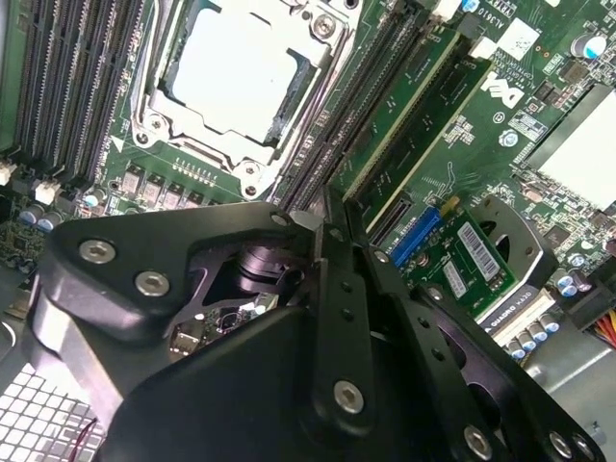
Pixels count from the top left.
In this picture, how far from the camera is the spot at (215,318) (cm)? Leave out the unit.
23.5
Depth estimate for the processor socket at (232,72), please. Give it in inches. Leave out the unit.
6.1
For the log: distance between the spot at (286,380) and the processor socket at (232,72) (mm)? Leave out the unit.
128
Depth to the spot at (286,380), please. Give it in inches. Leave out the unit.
2.8
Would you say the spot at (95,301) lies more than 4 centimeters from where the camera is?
Yes.
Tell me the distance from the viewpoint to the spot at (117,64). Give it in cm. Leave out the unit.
16.0
